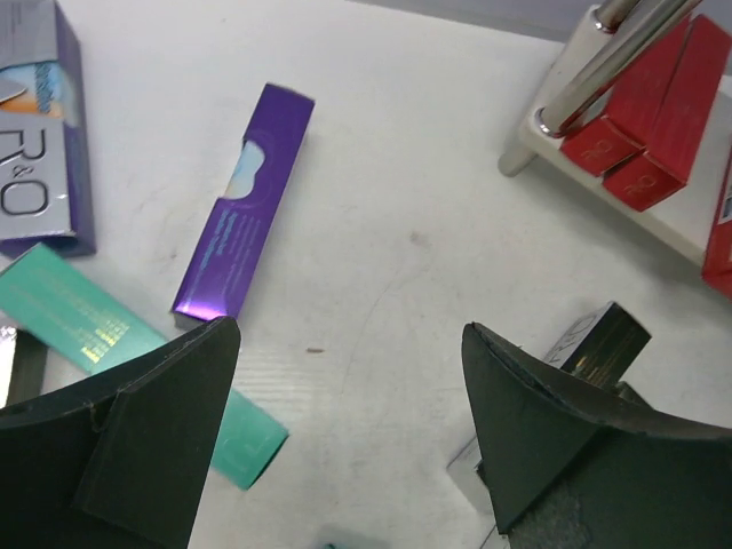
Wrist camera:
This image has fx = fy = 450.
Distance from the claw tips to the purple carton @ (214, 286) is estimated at 15.6 cm.
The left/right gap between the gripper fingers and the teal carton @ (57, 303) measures 17.0 cm left.
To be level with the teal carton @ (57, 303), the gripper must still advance 6.6 cm.
